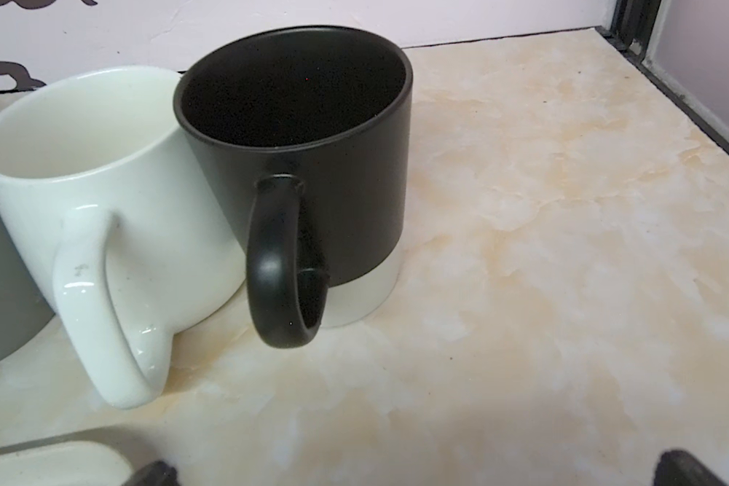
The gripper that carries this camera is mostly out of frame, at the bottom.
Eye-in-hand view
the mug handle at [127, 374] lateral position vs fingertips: 10cm to the left
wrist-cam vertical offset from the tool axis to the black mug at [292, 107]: 2cm up
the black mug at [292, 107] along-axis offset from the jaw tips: 16cm
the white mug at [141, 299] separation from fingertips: 15cm
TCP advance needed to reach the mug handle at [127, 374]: 7cm
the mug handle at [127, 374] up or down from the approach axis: down
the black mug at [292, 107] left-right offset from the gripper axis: 5cm to the left
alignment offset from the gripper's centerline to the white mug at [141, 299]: 11cm to the left and 3cm down
